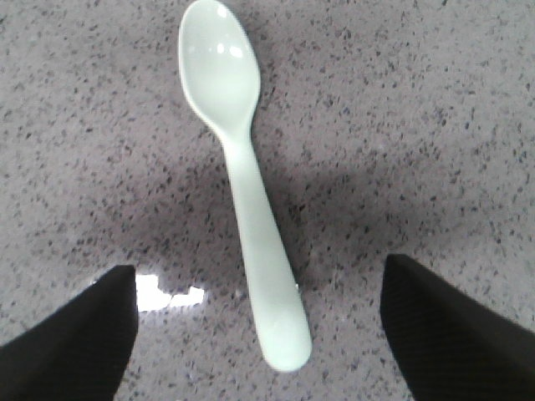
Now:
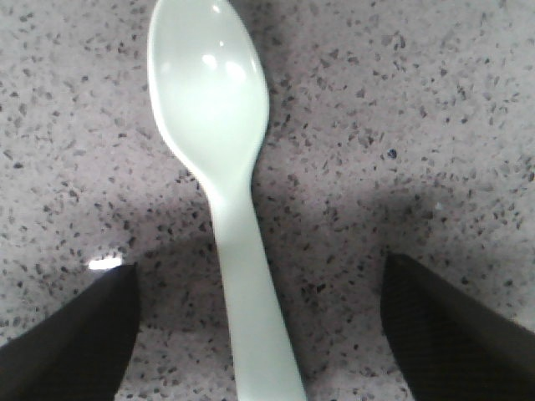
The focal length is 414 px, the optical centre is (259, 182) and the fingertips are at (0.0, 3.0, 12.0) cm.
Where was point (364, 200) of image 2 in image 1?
[329, 144]
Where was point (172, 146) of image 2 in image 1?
[196, 108]
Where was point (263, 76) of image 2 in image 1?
[255, 58]
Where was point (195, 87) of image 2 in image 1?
[210, 66]
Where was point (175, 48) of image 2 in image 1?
[196, 40]
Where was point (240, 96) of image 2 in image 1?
[240, 72]
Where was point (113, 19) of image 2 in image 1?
[152, 27]
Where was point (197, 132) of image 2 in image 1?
[213, 98]
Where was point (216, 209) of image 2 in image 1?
[227, 153]
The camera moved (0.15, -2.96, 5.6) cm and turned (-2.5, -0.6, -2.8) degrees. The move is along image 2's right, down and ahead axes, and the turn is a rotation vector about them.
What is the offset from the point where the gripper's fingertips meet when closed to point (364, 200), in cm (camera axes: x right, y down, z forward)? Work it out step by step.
In image 1: (329, 144)
Lens distortion: small
Without the rotation = (329, 144) rotated by (2.5, 0.6, 2.8) degrees = (336, 129)
Parallax in y = 129 - 200 = -71 px
Pixels from centre = 129 - 182 = -53 px
Depth = (focal length × move down - pixels from centre × move ahead) / parallax = (414 × (-2.96) - (-53) × 5.6) / (-71) = (-1225.44 - (-296.8)) / (-71) = -928.64 / (-71) = 13.1 cm
Right of the camera = (x - centre x) × depth / focal length = (364 - 259) × 13.1 / 414 = 3.3 cm
Down from the camera = (y - centre y) × depth / focal length = (200 - 182) × 13.1 / 414 = 0.6 cm
Offset = (right, down, depth) - fingertips = (3.3, 0.6, 13.1) - (0.0, 3.0, 12.0) = (3.3, -2.4, 1.1) cm
Would closing now pinch that exact spot? no
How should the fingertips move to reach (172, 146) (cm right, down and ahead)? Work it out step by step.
In image 1: (196, 108)
Lens distortion: small
Without the rotation = (196, 108) rotated by (2.5, 0.6, 2.8) degrees = (204, 86)
Parallax in y = 86 - 146 = -60 px
Pixels from centre = 86 - 182 = -96 px
Depth = (focal length × move down - pixels from centre × move ahead) / parallax = (414 × (-2.96) - (-96) × 5.6) / (-60) = (-1225.44 - (-537.6)) / (-60) = -687.84 / (-60) = 11.5 cm
Right of the camera = (x - centre x) × depth / focal length = (172 - 259) × 11.5 / 414 = -2.4 cm
Down from the camera = (y - centre y) × depth / focal length = (146 - 182) × 11.5 / 414 = -1.0 cm
Offset = (right, down, depth) - fingertips = (-2.4, -1.0, 11.5) - (0.0, 3.0, 12.0) = (-2.4, -4.0, -0.5) cm
Would closing now pinch that exact spot? no
